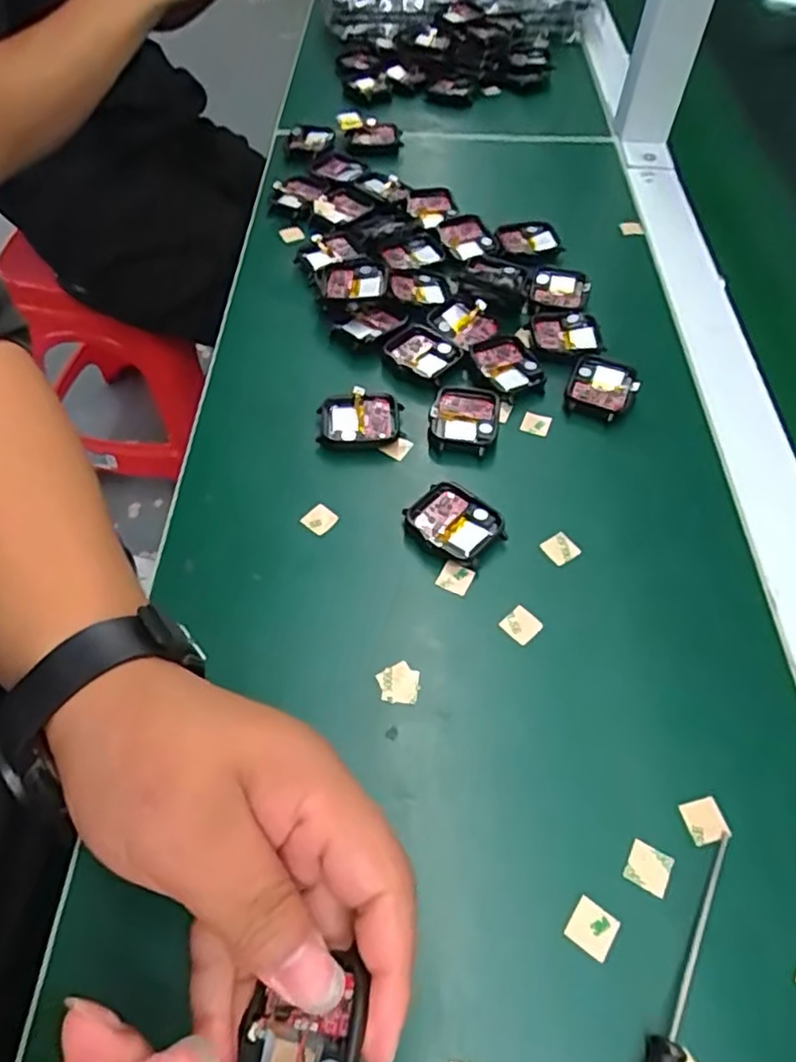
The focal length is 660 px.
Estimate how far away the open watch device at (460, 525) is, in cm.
33.8
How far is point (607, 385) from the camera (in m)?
0.388
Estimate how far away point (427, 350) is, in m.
0.402
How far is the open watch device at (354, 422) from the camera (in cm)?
37.7
